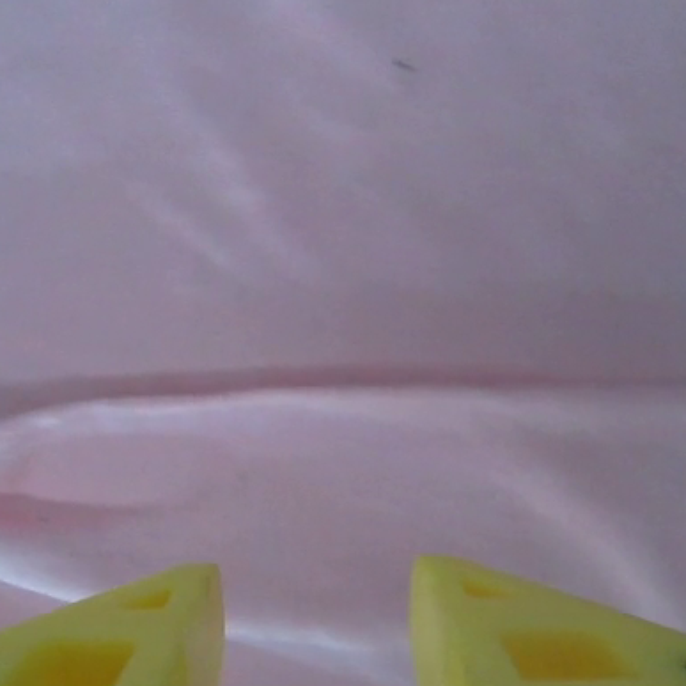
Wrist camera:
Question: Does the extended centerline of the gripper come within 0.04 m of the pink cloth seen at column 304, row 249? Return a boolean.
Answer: True

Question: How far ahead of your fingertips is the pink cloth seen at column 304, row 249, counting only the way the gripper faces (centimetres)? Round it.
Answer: Roughly 9 cm.

